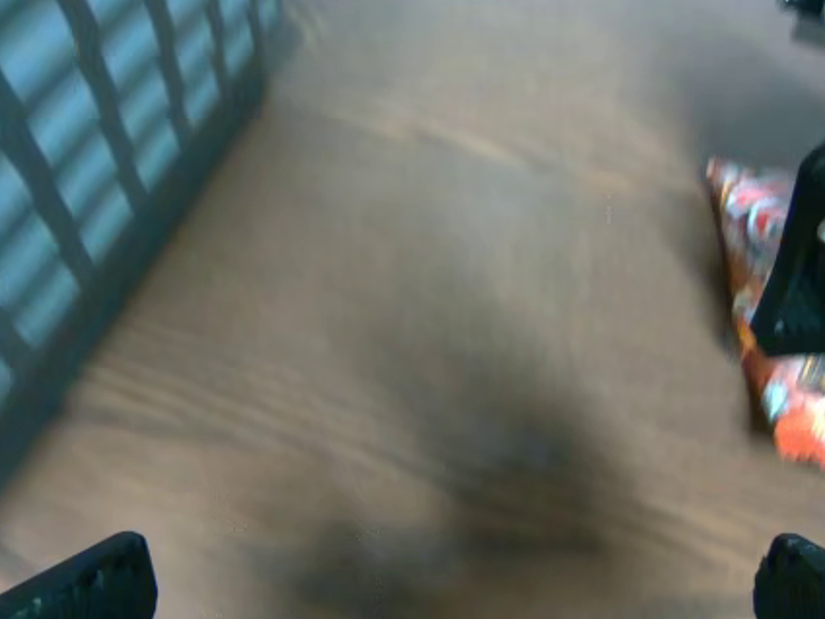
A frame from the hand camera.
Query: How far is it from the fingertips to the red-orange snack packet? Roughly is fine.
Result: approx 197 mm
